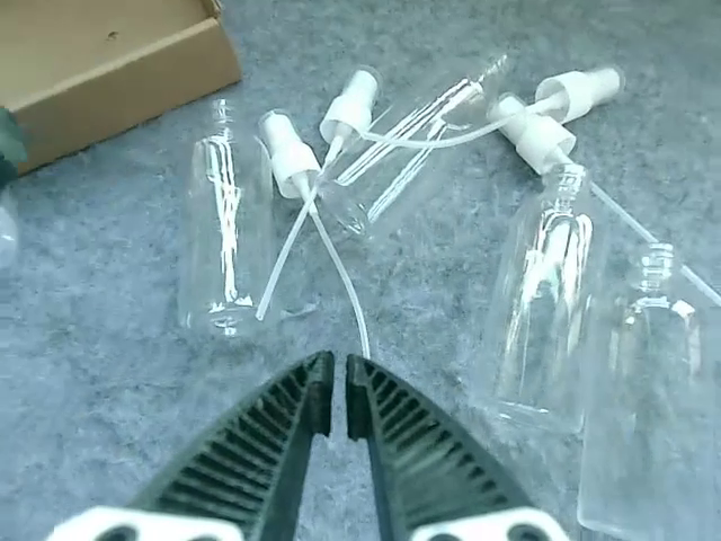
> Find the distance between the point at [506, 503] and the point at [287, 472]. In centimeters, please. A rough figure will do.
4 centimeters
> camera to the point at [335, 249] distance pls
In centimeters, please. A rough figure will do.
25 centimeters
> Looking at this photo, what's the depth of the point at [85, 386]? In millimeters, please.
230 millimeters
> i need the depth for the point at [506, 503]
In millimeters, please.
81 millimeters
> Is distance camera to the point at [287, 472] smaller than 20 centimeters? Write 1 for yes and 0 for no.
1
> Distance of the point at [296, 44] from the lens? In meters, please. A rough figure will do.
0.29 meters
